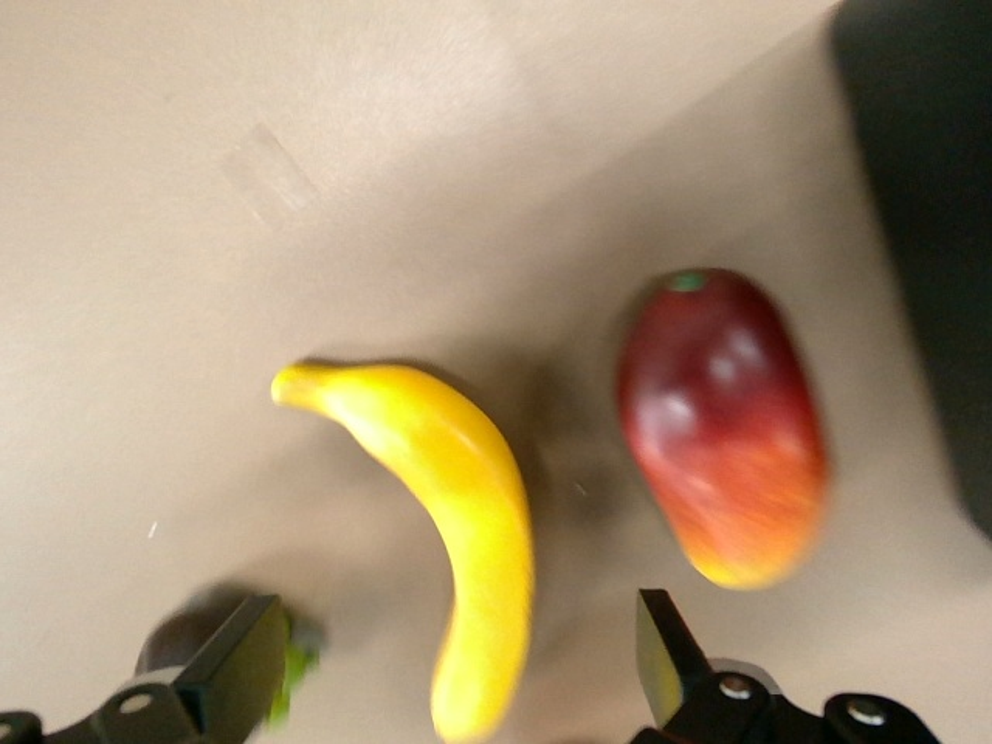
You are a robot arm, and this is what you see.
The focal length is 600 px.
* **the red-yellow mango offset left or right of the jaws:** Right by 3.0 in
* **remaining gripper advance to the banana:** 2.3 in
* **the red-yellow mango distance to camera:** 7.1 in
